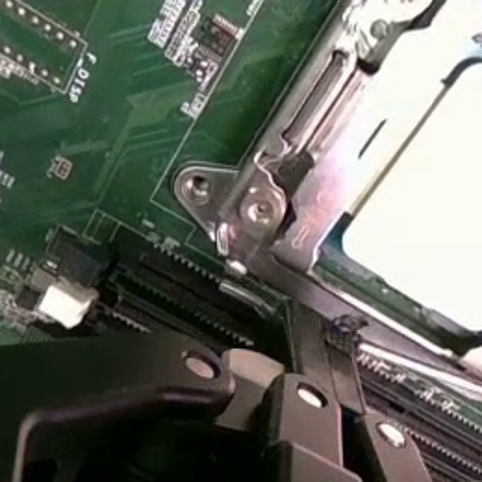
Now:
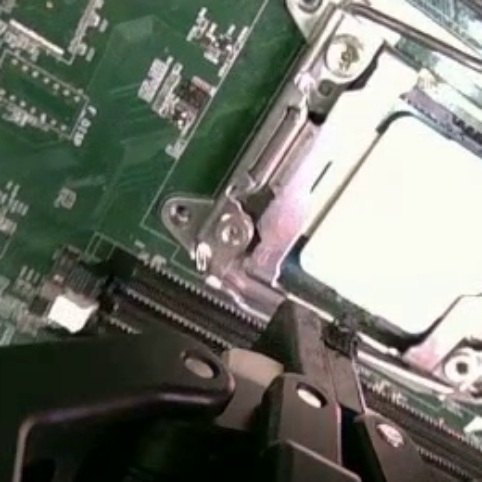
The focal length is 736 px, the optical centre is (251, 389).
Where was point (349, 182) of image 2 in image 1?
[406, 147]
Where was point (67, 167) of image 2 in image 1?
[61, 129]
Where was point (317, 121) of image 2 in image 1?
[369, 70]
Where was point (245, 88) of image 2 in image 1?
[280, 29]
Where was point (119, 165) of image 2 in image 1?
[124, 127]
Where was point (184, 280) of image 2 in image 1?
[200, 267]
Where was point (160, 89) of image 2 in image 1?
[175, 31]
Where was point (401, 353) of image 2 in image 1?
[457, 354]
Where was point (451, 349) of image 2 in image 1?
out of view
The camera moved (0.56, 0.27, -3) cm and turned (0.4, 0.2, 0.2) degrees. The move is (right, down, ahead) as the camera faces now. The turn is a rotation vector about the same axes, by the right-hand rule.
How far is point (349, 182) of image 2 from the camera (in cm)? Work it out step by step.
Match in image 1: (406, 147)
Lens distortion: small
With the camera's turn undone = (406, 147) rotated by (-0.4, -0.2, -0.2) degrees = (402, 152)
Parallax in x = 402 - 349 = 53 px
Pixels from centre = 402 - 251 = 151 px
Depth = (focal length · move right - pixels from centre · move ahead) / parallax = (736 · 0.56 - 151 · (-3)) / 53 = (412.16 - (-453)) / 53 = 865.16 / 53 = 16.3 cm
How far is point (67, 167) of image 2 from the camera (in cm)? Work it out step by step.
Match in image 1: (61, 129)
Lens distortion: small
With the camera's turn undone = (61, 129) rotated by (-0.4, -0.2, -0.2) degrees = (58, 135)
Parallax in y = 135 - 167 = -32 px
Pixels from centre = 135 - 389 = -254 px
Depth = (focal length · move down - pixels from centre · move ahead) / parallax = (736 · 0.27 - (-254) · (-3)) / (-32) = (198.72 - 762) / (-32) = -563.28 / (-32) = 17.6 cm
